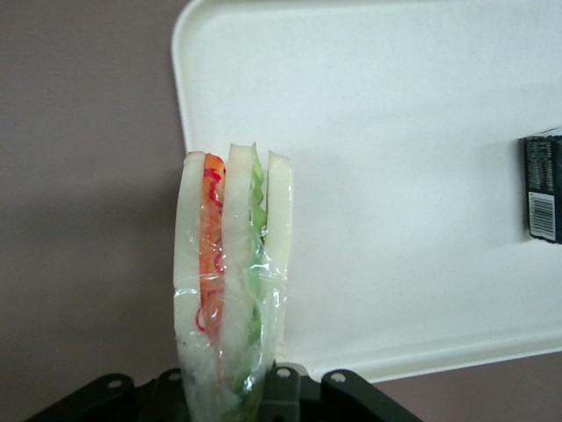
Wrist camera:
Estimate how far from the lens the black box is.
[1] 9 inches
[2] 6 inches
1
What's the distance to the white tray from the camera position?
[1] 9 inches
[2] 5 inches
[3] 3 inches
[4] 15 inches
1
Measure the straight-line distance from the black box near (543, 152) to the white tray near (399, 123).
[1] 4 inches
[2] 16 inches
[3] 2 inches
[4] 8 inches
1
